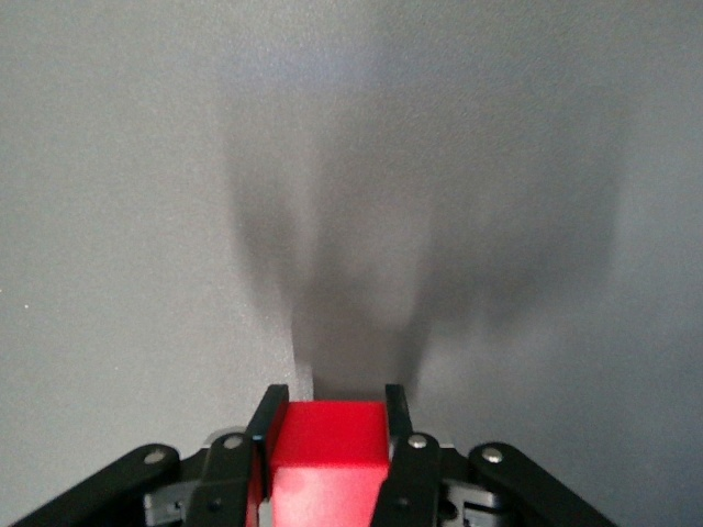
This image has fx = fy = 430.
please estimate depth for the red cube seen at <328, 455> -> 12.7cm.
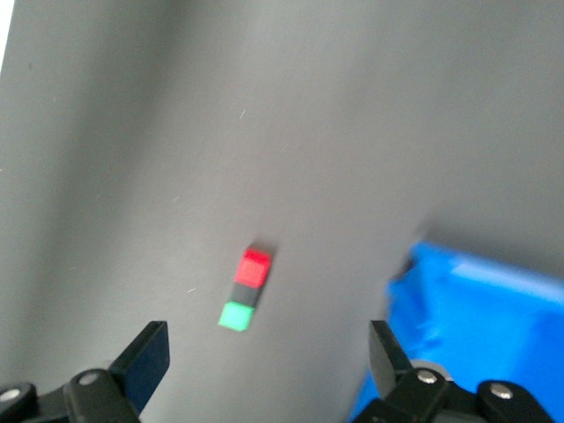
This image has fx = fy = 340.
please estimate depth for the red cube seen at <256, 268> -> 46.0cm.
